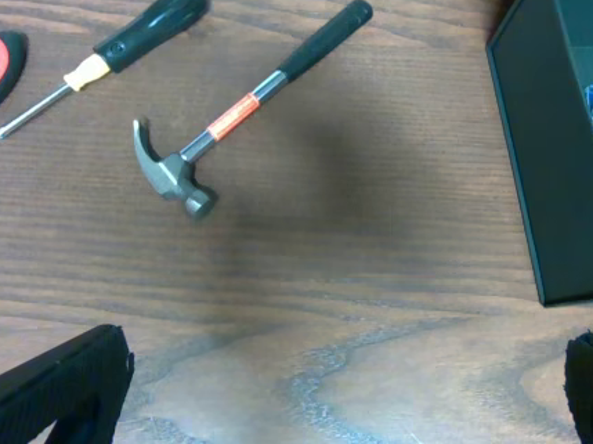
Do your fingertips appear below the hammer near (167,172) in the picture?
yes

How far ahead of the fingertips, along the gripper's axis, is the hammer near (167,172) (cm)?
15.7 centimeters

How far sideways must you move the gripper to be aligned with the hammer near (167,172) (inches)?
3.9 inches to the left

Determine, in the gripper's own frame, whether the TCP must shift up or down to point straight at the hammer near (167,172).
down

